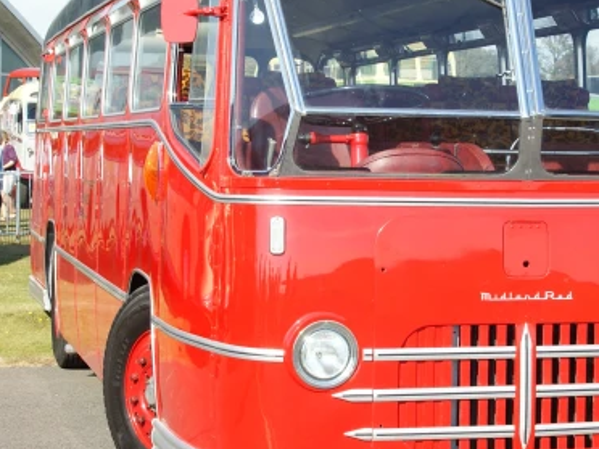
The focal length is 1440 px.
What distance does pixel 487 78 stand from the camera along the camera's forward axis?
19.7 ft

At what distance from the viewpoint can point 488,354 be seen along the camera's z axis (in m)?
5.79

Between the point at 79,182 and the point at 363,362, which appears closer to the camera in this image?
the point at 363,362

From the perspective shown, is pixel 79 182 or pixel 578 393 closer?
pixel 578 393

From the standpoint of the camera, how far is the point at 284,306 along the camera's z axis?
569cm

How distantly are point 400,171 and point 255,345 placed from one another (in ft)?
3.03

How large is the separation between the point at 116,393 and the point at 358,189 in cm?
226

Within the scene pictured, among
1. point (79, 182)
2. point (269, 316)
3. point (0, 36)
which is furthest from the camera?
point (0, 36)

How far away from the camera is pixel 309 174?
5758 mm

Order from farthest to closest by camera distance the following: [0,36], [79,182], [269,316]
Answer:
[0,36] → [79,182] → [269,316]

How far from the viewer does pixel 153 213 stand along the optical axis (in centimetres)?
686

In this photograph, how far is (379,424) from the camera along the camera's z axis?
5.75 m

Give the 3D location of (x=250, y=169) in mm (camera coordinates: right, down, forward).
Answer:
(-197, -221, 5814)

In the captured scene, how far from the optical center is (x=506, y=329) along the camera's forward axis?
5818mm

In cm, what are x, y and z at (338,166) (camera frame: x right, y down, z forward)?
(16, -23, 582)

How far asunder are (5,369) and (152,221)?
4.92 m

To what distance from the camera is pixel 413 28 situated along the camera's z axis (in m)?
6.09

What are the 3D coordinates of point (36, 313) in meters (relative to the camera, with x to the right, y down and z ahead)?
(-2.61, 0.88, 14.45)

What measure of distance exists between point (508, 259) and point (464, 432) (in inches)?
28.3

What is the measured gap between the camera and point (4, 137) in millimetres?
30923

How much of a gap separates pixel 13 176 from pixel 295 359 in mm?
19494

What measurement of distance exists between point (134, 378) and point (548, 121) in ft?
8.65

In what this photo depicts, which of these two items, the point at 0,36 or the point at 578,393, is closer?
the point at 578,393
